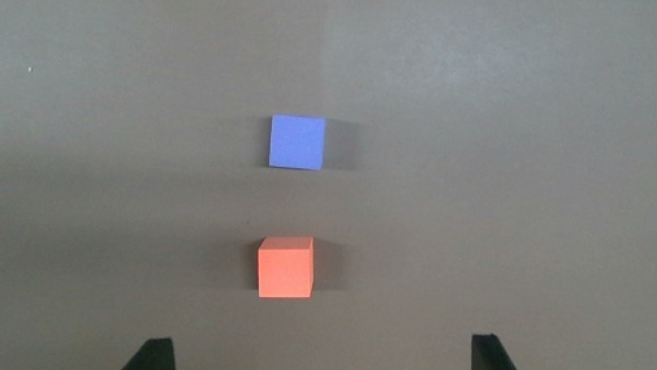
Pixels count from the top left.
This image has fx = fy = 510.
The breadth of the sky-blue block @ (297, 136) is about 6.3 cm.
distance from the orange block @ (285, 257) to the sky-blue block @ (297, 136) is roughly 14.8 cm
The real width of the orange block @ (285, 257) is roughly 6.7 cm.
